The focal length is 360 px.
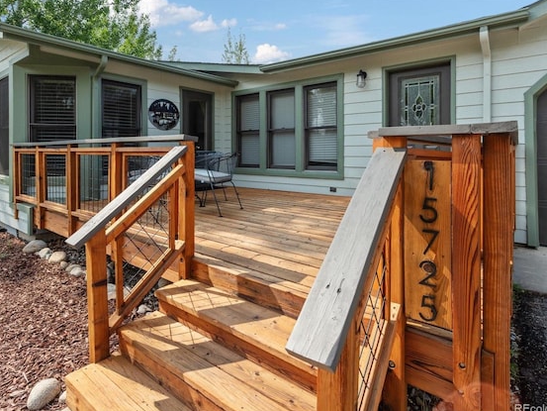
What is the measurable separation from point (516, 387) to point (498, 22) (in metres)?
3.81

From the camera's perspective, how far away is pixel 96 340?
1.98 meters

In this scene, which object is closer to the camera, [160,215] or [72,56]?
[160,215]

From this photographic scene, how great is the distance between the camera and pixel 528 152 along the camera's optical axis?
4172 millimetres

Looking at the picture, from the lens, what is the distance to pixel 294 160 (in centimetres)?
636

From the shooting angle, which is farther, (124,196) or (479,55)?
(479,55)

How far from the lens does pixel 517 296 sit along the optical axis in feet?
9.98

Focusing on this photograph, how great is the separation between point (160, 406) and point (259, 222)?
2348 mm

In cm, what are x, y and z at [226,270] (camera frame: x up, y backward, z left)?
(-43, -234, 31)

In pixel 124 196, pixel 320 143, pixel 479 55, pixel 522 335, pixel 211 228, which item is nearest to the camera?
pixel 124 196

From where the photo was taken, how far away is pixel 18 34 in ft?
13.6

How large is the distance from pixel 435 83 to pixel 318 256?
357cm

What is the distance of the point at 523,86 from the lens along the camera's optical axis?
13.8 feet

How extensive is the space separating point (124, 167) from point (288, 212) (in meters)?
2.07

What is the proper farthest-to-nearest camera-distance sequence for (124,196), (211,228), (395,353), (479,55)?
1. (479,55)
2. (211,228)
3. (124,196)
4. (395,353)

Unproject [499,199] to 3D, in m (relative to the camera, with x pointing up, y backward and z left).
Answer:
(0.02, -1.39, -0.86)

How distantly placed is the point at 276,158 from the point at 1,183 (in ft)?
15.0

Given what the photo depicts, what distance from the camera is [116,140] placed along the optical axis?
2.95 meters

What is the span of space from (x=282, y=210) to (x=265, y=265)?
2142 mm

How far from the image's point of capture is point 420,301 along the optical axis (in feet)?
4.98

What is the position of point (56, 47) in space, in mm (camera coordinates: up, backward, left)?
(2029, -4486, 2780)

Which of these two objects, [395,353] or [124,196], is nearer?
[395,353]

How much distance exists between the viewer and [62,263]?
4369 millimetres
